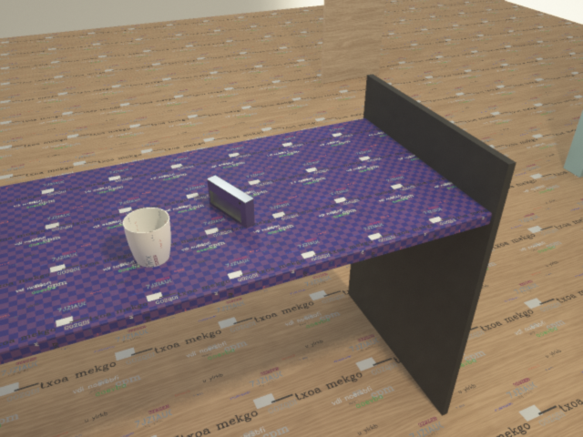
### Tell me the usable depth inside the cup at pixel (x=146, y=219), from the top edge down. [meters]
Approximately 0.08 m

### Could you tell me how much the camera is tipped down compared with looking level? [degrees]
Approximately 35°

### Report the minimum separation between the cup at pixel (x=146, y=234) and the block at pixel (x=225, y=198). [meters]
Approximately 0.16 m

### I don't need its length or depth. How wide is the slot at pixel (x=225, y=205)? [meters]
Approximately 0.03 m

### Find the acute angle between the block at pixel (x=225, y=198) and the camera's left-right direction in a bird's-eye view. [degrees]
Approximately 46°

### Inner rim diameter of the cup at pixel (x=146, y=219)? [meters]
Approximately 0.08 m

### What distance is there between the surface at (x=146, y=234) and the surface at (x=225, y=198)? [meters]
Approximately 0.23 m

